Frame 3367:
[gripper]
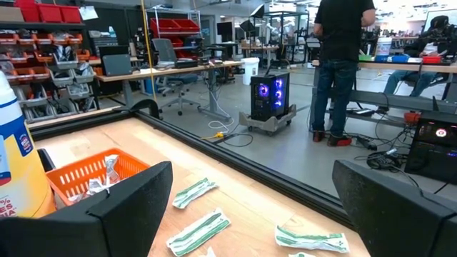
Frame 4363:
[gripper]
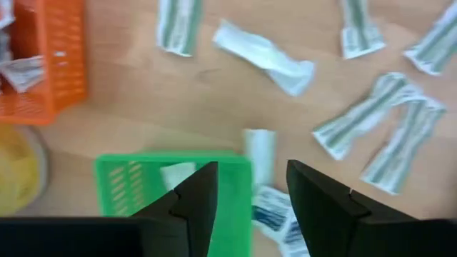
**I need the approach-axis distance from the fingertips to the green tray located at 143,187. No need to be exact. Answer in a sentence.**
The gripper's remaining advance to be level with the green tray located at 143,187 is 10 centimeters.

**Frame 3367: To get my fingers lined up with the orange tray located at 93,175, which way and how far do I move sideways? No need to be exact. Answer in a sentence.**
With respect to the gripper tips, the lateral displacement of the orange tray located at 93,175 is 24 centimeters left.

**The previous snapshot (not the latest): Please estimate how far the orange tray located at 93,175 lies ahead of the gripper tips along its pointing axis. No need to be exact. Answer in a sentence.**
The forward distance from the fingertips along the tool axis to the orange tray located at 93,175 is 24 centimeters.

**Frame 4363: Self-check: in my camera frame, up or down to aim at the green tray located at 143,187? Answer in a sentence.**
In my own camera frame, to point at the green tray located at 143,187 I have to go down.

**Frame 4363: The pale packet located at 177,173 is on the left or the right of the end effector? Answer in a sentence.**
To line up with the pale packet located at 177,173, the gripper must shift left.

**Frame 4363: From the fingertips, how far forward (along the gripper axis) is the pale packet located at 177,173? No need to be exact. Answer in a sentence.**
Moving straight along its axis, the tool tip reaches the level of the pale packet located at 177,173 after 10 centimeters.

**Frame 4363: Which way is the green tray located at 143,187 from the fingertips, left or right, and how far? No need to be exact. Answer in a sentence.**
The side-to-side move that centers the gripper on the green tray located at 143,187 is 10 centimeters left.

